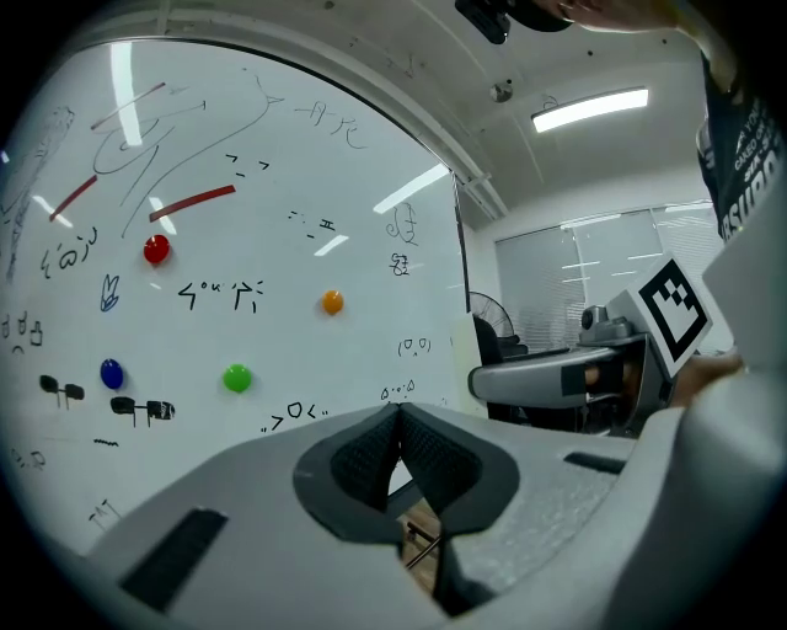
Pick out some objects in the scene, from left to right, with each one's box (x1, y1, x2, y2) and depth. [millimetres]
- green round magnet: [223, 364, 252, 393], 152 mm
- orange round magnet: [322, 290, 343, 315], 236 mm
- ceiling light: [374, 164, 450, 214], 495 mm
- window blind: [497, 228, 585, 352], 2086 mm

